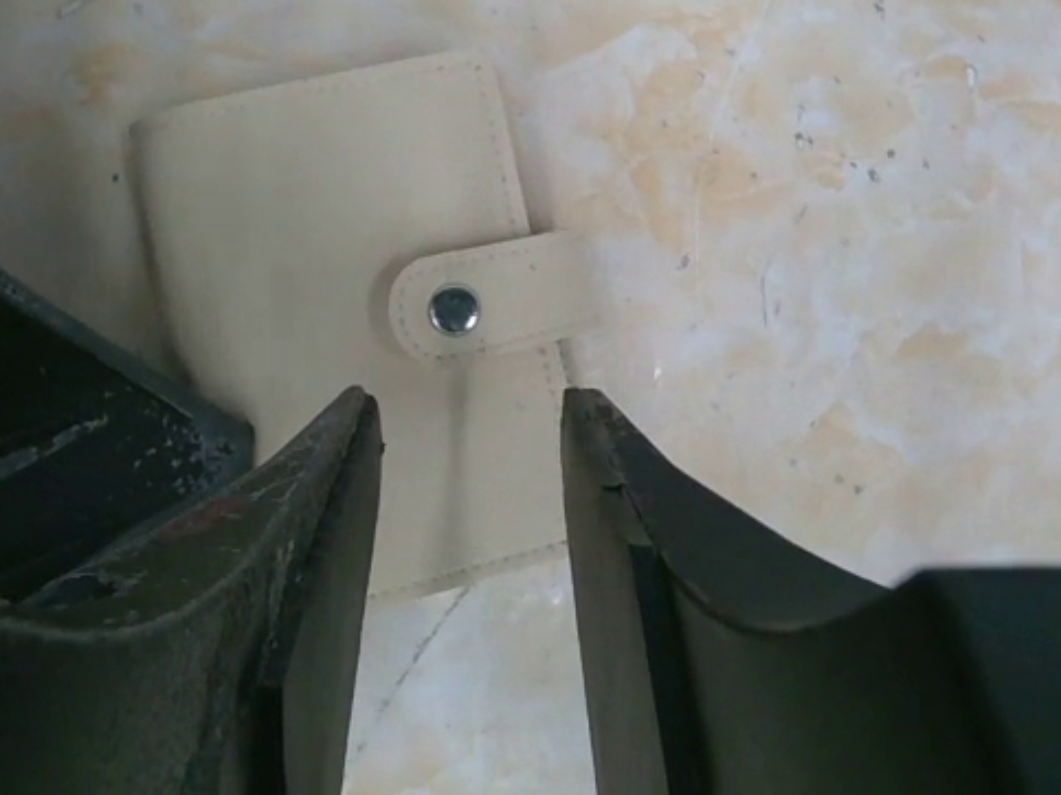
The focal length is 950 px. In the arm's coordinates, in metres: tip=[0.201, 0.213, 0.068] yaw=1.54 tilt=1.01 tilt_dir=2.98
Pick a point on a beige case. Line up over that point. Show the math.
Beige case: at (326, 185)
Going straight down, the gripper lands at: (431, 403)
Offset right in the image ≈ -0.023 m
Offset up in the image ≈ 0.044 m
Image right, in the arm's axes = (cos(yaw), sin(yaw)) = (cos(1.54), sin(1.54)) = (0.031, 1.000)
Image up, in the arm's axes = (-sin(yaw), cos(yaw)) = (-1.000, 0.031)
Move = offset right × image right + offset up × image up = -0.023 × (0.031, 1.000) + 0.044 × (-1.000, 0.031) = (-0.045, -0.022) m
New position = tip + move = (0.201, 0.213) + (-0.045, -0.022) = (0.156, 0.191) m
Length of the move = √((-0.045)² + (-0.022)²) = 0.050 m
Lined up already (within 0.02 m)? 0.050 ≥ 0.02, so no
